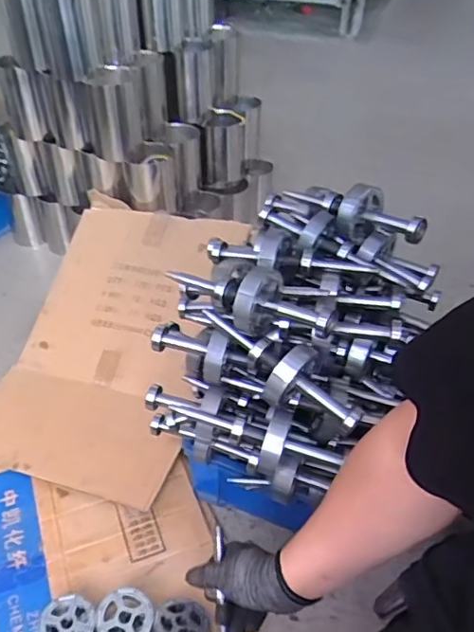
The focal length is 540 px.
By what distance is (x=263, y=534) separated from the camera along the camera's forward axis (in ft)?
2.923

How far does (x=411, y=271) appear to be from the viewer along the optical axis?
2.619 feet

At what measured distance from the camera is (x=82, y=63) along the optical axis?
1158mm

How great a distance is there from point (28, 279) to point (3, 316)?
17.7cm

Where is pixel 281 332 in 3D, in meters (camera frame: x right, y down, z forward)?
(0.052, 0.020, 0.654)

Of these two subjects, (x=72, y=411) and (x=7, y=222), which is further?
(x=7, y=222)

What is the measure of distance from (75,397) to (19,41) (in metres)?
0.793

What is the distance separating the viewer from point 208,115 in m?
1.459

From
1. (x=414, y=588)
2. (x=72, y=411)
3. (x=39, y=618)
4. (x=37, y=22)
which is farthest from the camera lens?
(x=37, y=22)

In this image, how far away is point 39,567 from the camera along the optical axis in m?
0.823

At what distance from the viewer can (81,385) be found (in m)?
1.101

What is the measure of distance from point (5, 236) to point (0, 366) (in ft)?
1.753

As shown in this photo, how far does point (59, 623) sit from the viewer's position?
28.58 inches

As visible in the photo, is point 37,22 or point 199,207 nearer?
point 37,22

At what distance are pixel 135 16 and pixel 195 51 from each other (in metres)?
0.172

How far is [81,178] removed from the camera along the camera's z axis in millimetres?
1366

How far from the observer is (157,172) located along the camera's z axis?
4.256ft

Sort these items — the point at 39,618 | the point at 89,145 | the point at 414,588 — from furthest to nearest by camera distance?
the point at 89,145, the point at 39,618, the point at 414,588

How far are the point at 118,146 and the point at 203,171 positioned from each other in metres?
0.312

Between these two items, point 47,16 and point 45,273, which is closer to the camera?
point 47,16

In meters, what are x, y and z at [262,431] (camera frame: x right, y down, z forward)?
(0.029, 0.137, 0.632)

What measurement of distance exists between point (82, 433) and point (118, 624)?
0.363 meters

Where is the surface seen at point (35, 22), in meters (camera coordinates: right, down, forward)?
(-0.419, -0.608, 1.150)
